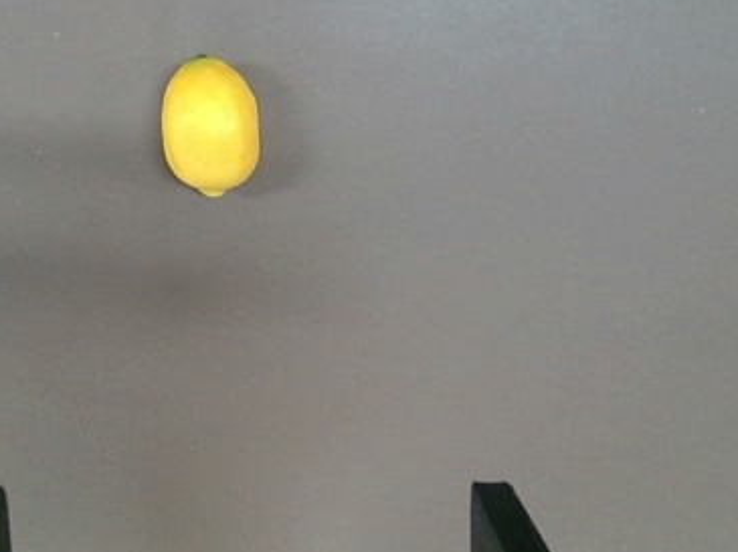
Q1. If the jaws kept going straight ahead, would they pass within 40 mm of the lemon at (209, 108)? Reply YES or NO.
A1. NO.

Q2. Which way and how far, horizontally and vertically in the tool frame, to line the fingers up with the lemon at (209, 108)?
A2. 3.8 cm to the left and 8.7 cm up.

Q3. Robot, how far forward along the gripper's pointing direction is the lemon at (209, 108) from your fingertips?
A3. Roughly 33.7 cm.

